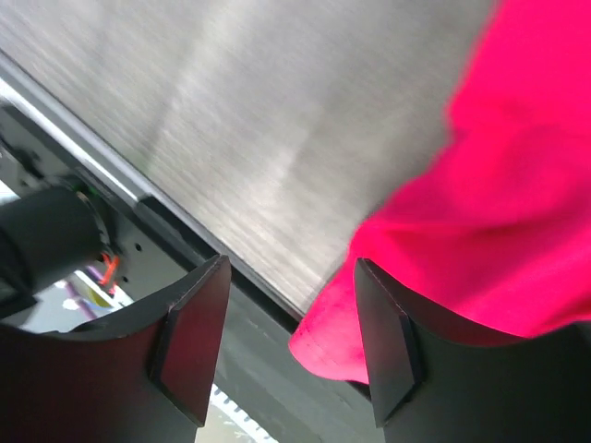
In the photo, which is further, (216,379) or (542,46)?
(216,379)

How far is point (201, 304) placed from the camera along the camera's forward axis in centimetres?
10.5

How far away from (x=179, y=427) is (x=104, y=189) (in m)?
0.206

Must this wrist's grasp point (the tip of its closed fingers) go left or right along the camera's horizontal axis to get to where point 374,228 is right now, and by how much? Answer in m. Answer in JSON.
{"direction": "right", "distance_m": 0.040}

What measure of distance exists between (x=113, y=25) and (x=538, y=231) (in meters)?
0.233

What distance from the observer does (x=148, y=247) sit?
9.55 inches

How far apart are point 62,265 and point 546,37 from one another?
27.0 centimetres

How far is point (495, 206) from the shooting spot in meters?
0.146

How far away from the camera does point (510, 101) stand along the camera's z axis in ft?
0.443

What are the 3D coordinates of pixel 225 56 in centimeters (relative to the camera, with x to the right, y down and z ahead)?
(-3.5, -8.1, 17.7)

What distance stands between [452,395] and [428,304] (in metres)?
0.036

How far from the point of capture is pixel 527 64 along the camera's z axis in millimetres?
128

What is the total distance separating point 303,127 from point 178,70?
3.03 inches

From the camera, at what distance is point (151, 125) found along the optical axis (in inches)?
8.51

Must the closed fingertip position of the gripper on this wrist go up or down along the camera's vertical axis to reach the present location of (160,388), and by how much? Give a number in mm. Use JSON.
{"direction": "down", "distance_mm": 17}

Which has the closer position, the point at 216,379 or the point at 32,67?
the point at 32,67

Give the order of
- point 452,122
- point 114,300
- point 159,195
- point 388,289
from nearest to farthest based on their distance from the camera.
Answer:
point 388,289 → point 452,122 → point 159,195 → point 114,300

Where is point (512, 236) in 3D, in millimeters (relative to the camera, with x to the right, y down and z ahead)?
(88, 6, 147)

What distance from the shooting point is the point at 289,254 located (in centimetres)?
21.2

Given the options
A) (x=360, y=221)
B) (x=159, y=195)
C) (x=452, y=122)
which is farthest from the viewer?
(x=159, y=195)

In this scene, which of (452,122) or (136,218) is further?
(136,218)

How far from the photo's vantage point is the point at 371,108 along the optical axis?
6.26 inches

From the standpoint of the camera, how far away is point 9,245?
201mm

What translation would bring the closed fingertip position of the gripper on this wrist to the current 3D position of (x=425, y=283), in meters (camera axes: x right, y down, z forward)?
(0.062, 0.011, 0.018)

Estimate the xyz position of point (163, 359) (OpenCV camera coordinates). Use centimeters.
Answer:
(-2.8, 2.9, 7.6)

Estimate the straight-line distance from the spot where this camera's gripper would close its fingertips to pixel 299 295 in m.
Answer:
0.079

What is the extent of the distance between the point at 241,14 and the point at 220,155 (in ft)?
0.237
